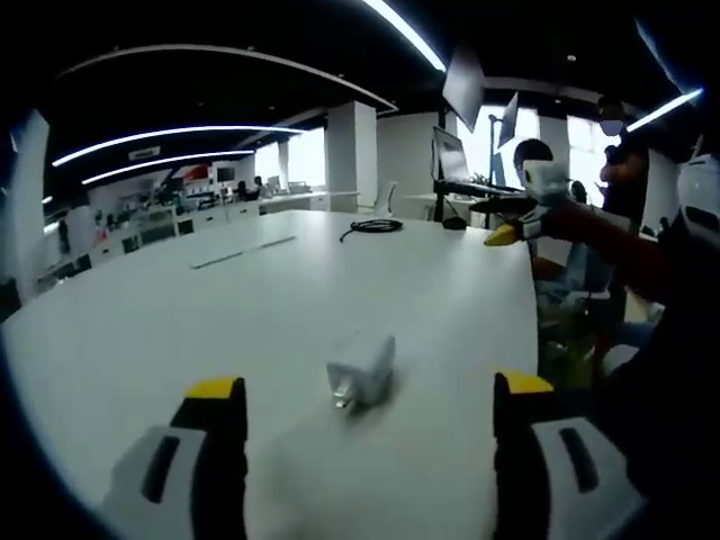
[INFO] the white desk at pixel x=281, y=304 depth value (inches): 11.4
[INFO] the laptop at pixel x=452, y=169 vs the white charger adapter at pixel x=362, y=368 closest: white charger adapter
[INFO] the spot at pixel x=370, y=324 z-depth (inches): 9.7
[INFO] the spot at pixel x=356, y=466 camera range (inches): 4.0
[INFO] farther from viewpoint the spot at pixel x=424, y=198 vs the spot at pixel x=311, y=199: spot at pixel x=311, y=199
